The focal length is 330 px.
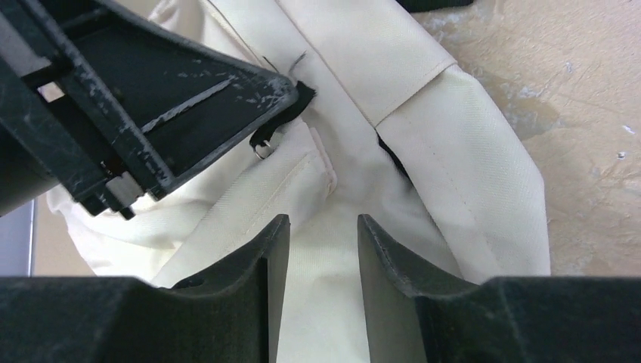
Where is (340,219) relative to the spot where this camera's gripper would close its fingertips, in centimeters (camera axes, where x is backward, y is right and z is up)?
(-2.7, 0.9, -0.2)

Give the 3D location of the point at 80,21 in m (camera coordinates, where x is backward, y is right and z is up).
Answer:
(-0.108, -0.082, 0.055)

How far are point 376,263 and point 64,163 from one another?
0.305 feet

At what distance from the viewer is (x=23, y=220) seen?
540 millimetres

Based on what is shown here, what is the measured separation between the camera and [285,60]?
0.185m

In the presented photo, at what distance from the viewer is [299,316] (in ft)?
0.613

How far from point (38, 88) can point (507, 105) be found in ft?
0.707

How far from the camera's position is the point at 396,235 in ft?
0.521

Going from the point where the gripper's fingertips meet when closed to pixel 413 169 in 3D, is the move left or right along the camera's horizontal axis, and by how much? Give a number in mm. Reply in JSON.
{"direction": "right", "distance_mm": 42}

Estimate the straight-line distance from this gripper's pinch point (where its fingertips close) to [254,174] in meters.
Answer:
0.040

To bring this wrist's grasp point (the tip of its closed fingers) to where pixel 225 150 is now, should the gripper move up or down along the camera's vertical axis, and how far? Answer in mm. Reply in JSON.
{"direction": "up", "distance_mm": 30}

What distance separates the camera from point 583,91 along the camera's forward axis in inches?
6.92

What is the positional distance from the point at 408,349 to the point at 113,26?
14.0 cm

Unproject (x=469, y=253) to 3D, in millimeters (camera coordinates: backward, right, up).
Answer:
(-134, 58, -27)

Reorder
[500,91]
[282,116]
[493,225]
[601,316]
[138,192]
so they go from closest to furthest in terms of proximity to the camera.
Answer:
[601,316] < [138,192] < [493,225] < [282,116] < [500,91]

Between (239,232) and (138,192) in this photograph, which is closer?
(138,192)

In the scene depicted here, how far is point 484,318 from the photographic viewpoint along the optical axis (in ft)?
0.123

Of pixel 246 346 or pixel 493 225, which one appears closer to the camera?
pixel 246 346

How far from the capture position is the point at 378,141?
16.5cm

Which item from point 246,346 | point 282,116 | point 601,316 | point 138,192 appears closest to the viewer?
point 601,316

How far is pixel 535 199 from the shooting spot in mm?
125

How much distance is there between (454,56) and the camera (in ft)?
0.675

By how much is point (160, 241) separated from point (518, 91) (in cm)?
23.2

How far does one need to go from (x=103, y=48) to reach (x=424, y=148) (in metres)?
0.135

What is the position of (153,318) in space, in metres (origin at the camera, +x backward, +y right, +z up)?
(-0.039, -0.021, -0.016)

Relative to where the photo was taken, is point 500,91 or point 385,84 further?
point 500,91

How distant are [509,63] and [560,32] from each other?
2.8 centimetres
